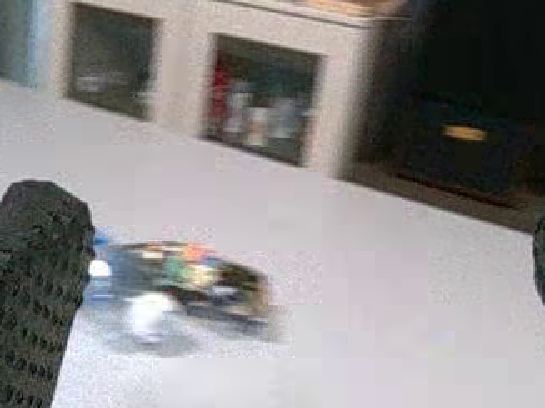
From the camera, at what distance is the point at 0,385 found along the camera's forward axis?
0.238 ft

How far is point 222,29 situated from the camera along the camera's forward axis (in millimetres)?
1255

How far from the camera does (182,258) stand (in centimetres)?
48.3

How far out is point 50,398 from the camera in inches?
3.43

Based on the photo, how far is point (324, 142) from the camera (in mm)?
1233

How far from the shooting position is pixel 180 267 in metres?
0.477

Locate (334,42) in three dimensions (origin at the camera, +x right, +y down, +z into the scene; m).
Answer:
(0.108, -0.286, 1.175)

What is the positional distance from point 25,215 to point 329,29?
114.1 cm

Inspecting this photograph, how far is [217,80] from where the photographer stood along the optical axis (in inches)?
52.08

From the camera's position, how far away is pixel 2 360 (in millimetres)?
72

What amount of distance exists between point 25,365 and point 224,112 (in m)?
1.308

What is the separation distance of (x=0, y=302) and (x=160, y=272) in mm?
407

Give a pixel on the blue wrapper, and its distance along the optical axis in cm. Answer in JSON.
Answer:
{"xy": [175, 280], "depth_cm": 46.8}

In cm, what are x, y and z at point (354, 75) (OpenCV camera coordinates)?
(14.4, -22.8, 118.4)
